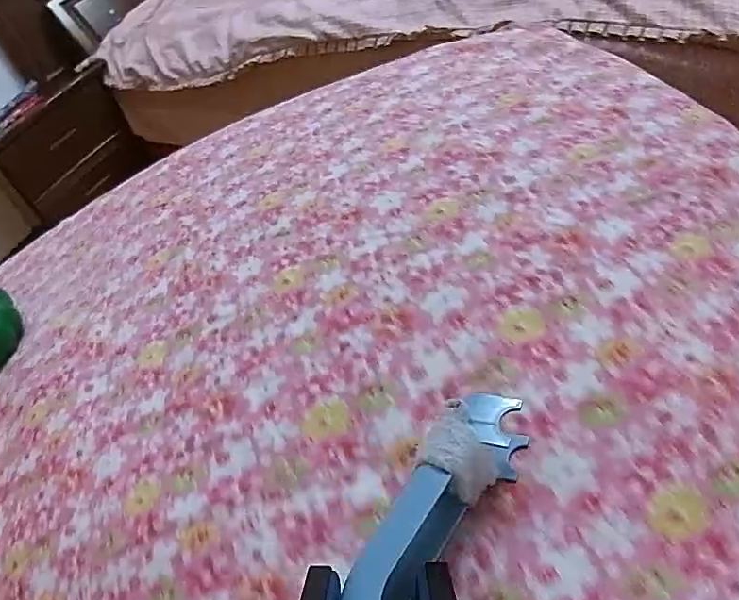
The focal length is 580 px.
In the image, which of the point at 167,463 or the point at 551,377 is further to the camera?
the point at 167,463

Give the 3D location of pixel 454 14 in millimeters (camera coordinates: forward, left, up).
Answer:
(772, -116, 422)

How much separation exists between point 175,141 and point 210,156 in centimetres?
130.7

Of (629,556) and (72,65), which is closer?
(629,556)

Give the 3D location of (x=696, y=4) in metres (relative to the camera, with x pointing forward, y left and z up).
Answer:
(0.542, -0.364, 0.369)

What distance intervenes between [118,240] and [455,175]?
187 millimetres

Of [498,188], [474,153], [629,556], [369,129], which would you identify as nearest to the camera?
[629,556]

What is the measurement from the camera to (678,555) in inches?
3.92

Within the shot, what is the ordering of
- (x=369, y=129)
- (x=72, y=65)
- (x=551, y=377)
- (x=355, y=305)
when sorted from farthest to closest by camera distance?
(x=72, y=65) → (x=369, y=129) → (x=355, y=305) → (x=551, y=377)

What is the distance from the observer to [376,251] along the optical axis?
0.207 metres

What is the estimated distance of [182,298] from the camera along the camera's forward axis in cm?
23.2

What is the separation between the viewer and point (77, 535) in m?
0.157

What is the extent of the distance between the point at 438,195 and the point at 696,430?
133 millimetres

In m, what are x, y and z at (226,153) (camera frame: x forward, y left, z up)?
(0.336, 0.084, 0.090)

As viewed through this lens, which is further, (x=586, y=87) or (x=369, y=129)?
(x=369, y=129)

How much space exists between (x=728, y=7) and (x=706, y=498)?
65.3 centimetres

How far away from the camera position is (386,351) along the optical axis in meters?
0.170

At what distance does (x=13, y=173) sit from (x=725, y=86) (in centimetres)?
167.1

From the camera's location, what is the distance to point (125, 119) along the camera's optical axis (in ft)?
5.329

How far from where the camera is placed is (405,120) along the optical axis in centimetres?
28.8

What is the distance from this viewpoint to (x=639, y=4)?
1.942 feet

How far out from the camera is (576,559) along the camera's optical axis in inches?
4.23
